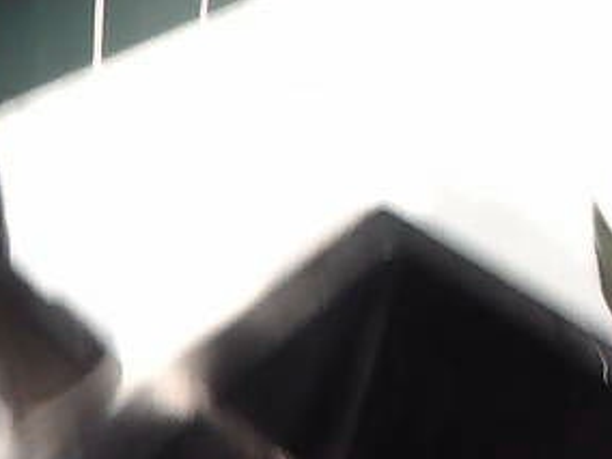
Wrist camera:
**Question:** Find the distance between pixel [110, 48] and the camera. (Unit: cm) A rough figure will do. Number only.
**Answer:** 48

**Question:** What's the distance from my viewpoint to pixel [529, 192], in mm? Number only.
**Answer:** 552

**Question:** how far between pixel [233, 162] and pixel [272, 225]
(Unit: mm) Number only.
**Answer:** 53

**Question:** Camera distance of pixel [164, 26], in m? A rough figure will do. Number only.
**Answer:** 0.50

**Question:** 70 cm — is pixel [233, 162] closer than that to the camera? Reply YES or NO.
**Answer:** YES

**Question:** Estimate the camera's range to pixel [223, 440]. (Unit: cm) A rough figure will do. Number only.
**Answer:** 47

